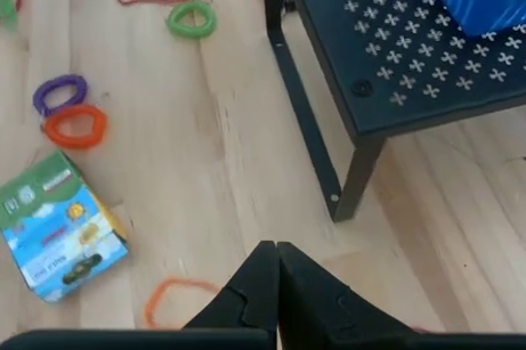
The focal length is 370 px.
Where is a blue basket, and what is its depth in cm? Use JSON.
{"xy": [488, 8], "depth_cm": 16.2}
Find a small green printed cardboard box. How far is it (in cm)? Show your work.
Pixel: (64, 235)
Endpoints: (12, 254), (97, 198)
Apparent size = √((97 - 12)² + (254 - 198)²) = 102 px
True size ≈ 7.4 cm
Depth = focal length × true size / apparent size = 370 × 7.4 / 102 = 26.8 cm
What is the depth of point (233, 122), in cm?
33.6
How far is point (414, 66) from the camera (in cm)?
17.5
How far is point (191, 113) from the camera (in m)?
0.345
